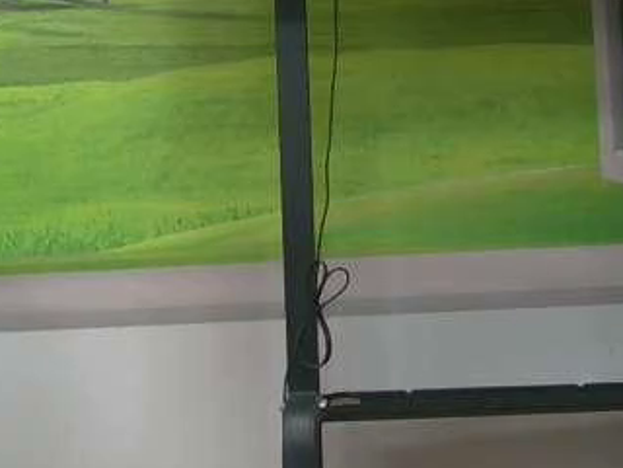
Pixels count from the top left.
What's the z-distance of the spot at pixel (331, 10) from the camera?
[a] 117.3 cm
[b] 715.5 cm
[c] 214.3 cm
[d] 391.5 cm

a

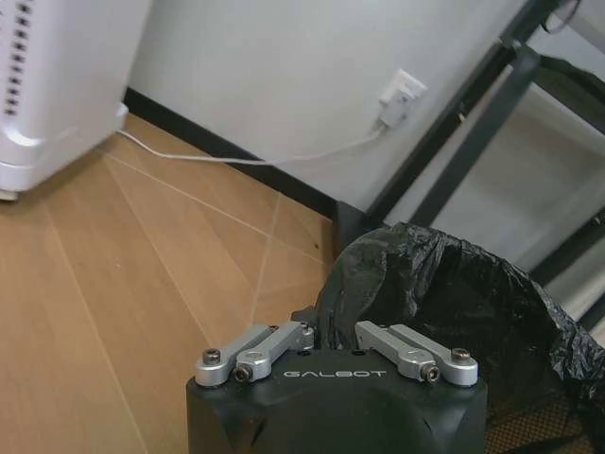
What's the z-distance of the spot at pixel (128, 182) from the camera?
[a] 45.4 cm
[b] 124.8 cm
[c] 75.3 cm

c

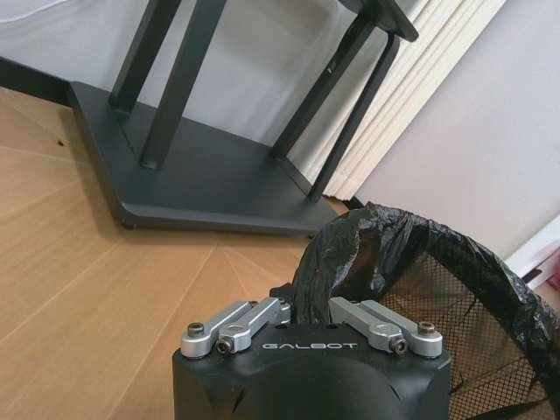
What's the z-distance of the spot at pixel (66, 101) from the camera?
[a] 126.0 cm
[b] 309.1 cm
[c] 197.4 cm
[d] 80.5 cm

d

